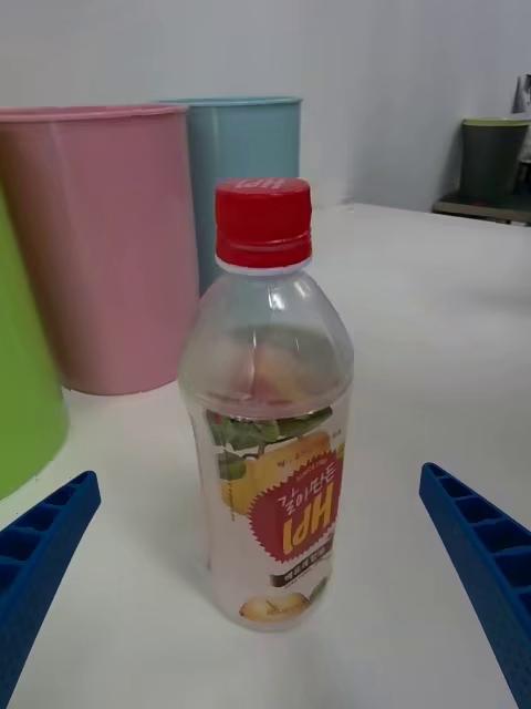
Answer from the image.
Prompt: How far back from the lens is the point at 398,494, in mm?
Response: 288mm.

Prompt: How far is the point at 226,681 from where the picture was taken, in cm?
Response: Approximately 20.0cm.

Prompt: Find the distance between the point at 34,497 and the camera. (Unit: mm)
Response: The camera is 301mm from the point at 34,497.

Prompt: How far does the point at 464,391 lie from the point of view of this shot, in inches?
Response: Around 15.0in.

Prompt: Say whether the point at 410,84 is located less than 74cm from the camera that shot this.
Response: No.

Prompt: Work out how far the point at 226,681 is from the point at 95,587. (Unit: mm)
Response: It's about 92mm.

